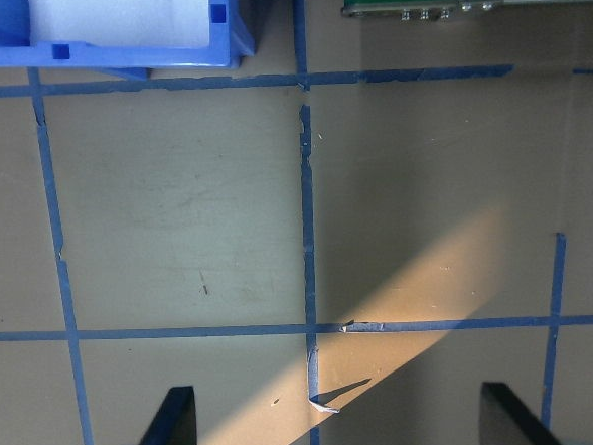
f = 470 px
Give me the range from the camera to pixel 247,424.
It's roughly 19.4 inches from the lens.
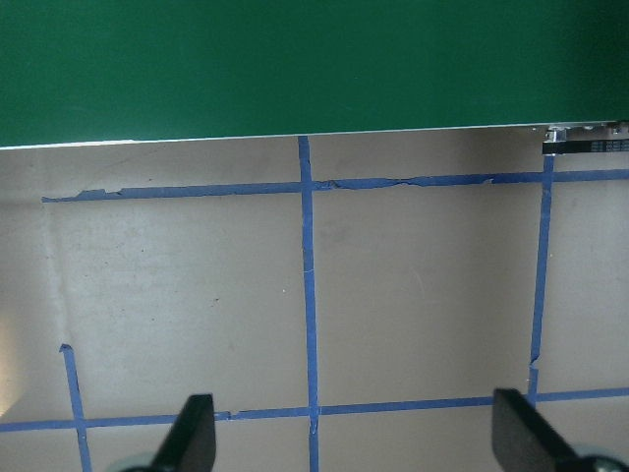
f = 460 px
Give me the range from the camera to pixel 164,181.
It's roughly 17.0 inches from the lens.
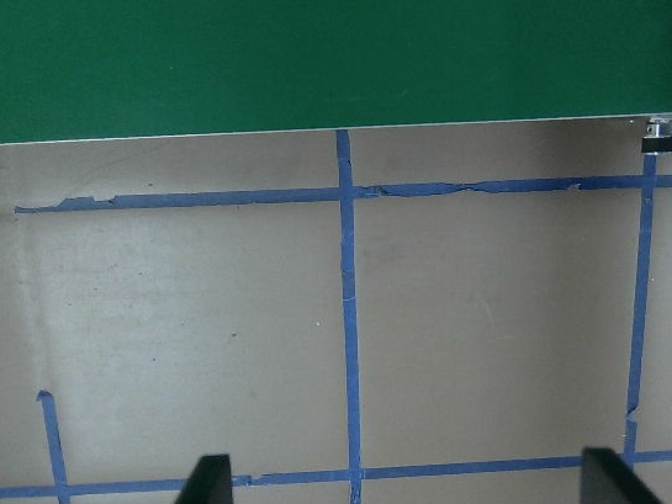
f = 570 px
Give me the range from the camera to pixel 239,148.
It's roughly 17.0 inches from the lens.
